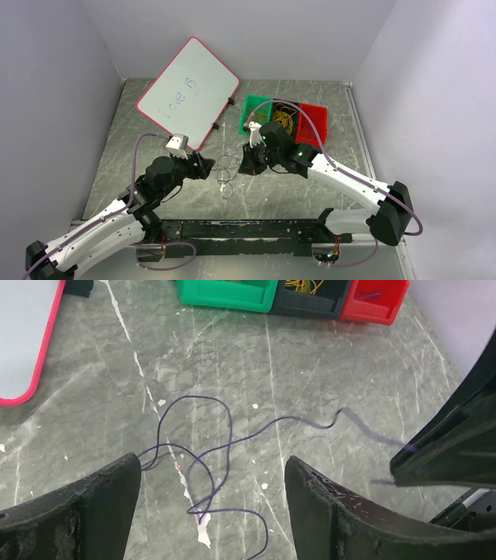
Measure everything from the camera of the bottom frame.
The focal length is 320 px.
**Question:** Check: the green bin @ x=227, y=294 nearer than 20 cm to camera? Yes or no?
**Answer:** no

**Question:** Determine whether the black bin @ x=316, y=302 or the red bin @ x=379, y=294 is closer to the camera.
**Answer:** The black bin, I think.

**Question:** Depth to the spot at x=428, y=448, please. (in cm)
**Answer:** About 18.3 cm.

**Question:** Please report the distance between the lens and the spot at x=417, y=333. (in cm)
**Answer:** Maybe 62.5 cm.

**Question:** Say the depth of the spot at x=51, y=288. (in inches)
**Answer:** That's 11.3 in.

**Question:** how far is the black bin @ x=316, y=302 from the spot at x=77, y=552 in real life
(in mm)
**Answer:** Around 436 mm, point to point.

